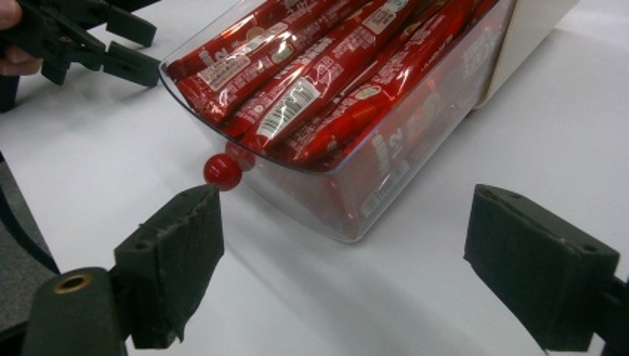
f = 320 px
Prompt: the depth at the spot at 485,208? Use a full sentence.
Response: The spot at 485,208 lies at roughly 83 millimeters from the camera.

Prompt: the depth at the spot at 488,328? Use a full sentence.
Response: The spot at 488,328 lies at roughly 121 millimeters from the camera.

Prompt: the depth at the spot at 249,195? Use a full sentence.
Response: The spot at 249,195 lies at roughly 178 millimeters from the camera.

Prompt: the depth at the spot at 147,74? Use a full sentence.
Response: The spot at 147,74 lies at roughly 256 millimeters from the camera.

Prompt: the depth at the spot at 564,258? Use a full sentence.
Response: The spot at 564,258 lies at roughly 62 millimeters from the camera.

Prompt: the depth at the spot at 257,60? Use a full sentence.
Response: The spot at 257,60 lies at roughly 165 millimeters from the camera.

